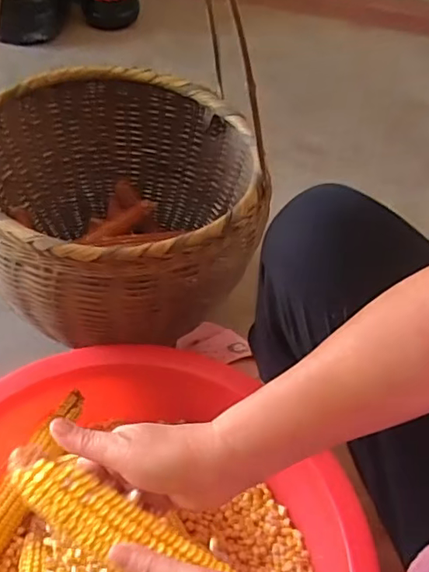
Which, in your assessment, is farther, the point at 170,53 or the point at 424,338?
the point at 170,53

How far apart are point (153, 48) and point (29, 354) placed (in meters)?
0.933

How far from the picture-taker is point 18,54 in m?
1.348

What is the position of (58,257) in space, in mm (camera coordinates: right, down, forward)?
(-171, -29, 572)

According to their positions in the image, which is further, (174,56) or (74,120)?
(174,56)

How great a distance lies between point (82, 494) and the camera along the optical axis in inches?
13.56

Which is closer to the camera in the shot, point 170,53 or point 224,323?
point 224,323

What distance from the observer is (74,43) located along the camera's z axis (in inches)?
54.75

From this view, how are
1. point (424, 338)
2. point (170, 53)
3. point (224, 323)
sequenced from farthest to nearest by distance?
1. point (170, 53)
2. point (224, 323)
3. point (424, 338)

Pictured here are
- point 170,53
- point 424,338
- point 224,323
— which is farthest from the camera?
point 170,53

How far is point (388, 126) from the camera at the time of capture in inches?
52.83

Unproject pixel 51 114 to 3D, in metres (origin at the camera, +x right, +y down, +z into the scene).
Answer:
(-0.258, -0.264, 0.845)

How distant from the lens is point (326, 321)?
1.295ft

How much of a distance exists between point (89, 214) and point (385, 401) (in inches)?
29.15

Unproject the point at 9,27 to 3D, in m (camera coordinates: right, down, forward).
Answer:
(-0.501, -0.618, 1.318)

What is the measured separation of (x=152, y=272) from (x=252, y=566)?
1.198ft

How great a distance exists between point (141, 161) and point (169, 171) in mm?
51

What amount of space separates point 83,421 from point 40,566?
213 millimetres

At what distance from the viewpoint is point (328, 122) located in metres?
1.339

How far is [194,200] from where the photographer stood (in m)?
0.942

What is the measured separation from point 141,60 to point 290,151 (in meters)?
0.510

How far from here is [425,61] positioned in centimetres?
155.6

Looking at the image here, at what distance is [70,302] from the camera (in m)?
0.613
